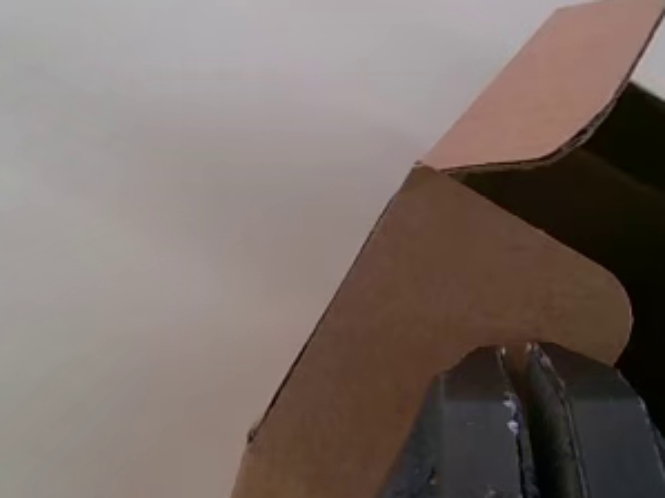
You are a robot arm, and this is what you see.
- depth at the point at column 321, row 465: 10.6 centimetres
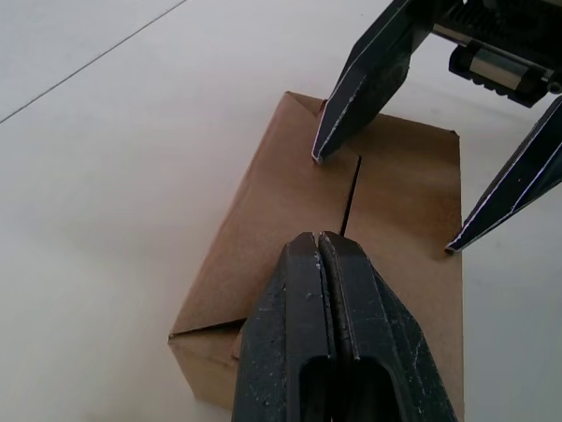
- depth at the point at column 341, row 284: 6.8 centimetres
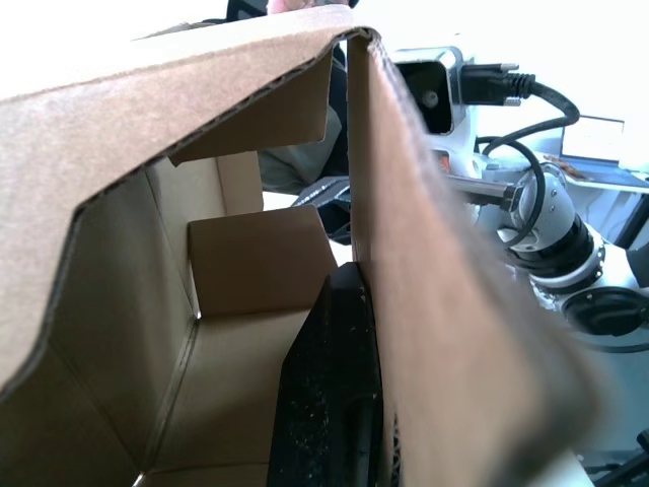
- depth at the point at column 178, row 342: 15.3 centimetres
